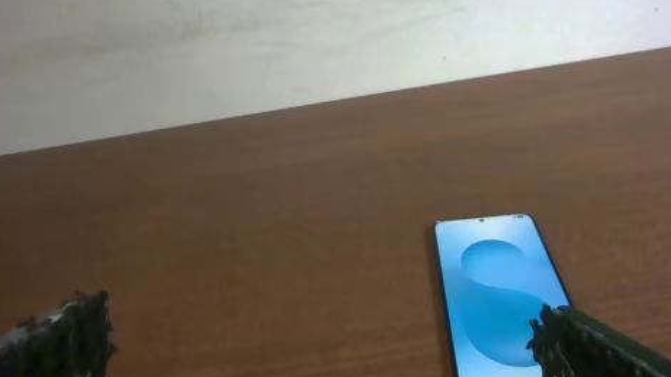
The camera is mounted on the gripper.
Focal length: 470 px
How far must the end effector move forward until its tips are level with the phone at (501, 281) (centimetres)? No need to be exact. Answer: 17 cm
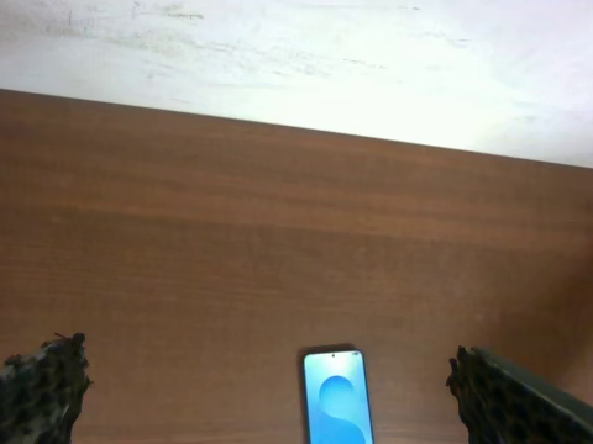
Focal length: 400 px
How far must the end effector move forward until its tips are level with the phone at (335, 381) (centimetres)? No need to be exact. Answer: 27 cm
